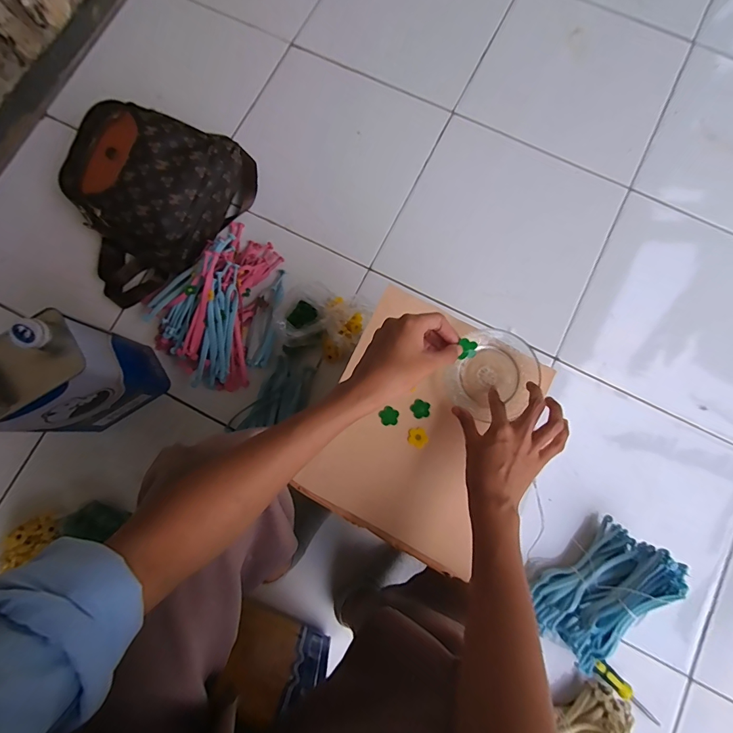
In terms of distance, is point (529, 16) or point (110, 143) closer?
point (110, 143)

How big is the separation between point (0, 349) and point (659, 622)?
1129 millimetres

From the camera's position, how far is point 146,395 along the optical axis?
0.67m

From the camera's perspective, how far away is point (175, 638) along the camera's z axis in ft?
1.11

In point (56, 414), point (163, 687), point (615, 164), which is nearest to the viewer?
point (163, 687)

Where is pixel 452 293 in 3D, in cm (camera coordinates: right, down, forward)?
(17.2, -14.8, 80.2)

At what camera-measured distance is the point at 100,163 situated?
63.2 cm

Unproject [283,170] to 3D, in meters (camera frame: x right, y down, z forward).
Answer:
(-0.176, -0.409, 0.806)

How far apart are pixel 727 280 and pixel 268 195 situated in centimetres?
96.2

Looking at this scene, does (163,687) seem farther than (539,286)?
No

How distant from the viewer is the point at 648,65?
88.1 cm

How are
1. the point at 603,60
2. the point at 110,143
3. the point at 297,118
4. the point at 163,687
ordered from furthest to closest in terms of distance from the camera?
the point at 603,60 → the point at 297,118 → the point at 110,143 → the point at 163,687

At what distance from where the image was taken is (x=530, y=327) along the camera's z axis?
0.77 metres

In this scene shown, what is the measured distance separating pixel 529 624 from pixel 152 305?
73.4 cm

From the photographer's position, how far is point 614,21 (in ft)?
2.84

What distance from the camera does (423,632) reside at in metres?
0.36

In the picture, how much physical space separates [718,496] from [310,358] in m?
0.76

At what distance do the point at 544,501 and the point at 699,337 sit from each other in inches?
19.35

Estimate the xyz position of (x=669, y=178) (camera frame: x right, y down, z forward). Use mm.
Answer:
(685, -428, 912)

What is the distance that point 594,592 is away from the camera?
24.80 inches

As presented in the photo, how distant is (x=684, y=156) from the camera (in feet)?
2.90

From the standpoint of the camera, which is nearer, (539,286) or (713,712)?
(539,286)

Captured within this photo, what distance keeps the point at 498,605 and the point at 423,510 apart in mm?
149
